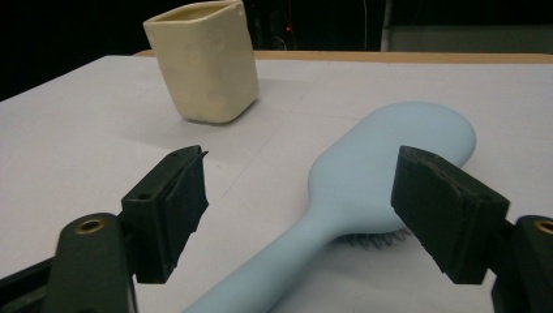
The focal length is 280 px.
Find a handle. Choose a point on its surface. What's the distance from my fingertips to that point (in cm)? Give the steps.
Where the fingertips would meet: at (298, 172), depth ~ 11.2 cm
Handle: at (248, 291), depth ~ 13.3 cm
Forward = object depth - fingertip depth = 13.3 - 11.2 = 2.1 cm
Right of the fingertips ~ -2.2 cm
Down from the fingertips ~ 5.7 cm
Straight-line distance = sqrt(forward**2 + right**2 + down**2) = sqrt(2.1**2 + (-2.2)**2 + 5.7**2) = 6.5 cm
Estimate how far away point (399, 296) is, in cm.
14.5
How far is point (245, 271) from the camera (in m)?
0.140
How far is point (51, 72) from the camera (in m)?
0.808
